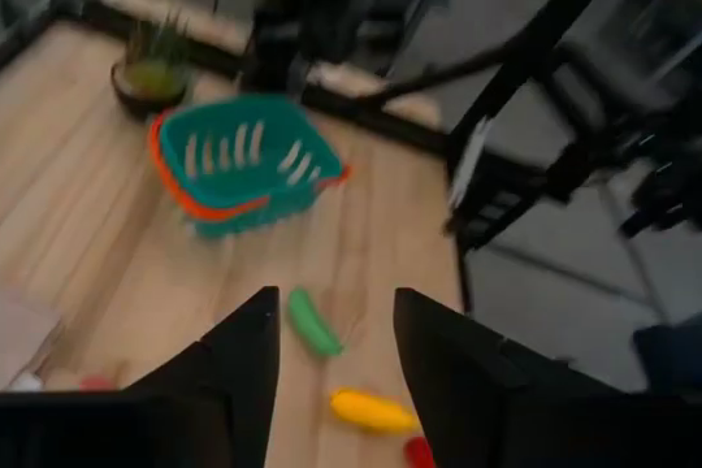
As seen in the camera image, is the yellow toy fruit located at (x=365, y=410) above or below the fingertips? below
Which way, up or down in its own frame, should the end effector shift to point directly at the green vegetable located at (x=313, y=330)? down
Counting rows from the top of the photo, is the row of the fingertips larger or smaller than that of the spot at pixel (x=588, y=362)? smaller
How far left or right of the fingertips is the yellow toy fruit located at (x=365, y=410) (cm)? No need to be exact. 6 centimetres to the right
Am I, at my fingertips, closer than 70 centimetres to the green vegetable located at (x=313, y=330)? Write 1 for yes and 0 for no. 1
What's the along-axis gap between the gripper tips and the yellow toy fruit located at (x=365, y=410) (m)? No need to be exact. 0.26 metres
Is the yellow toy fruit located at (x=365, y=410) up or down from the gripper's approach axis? down
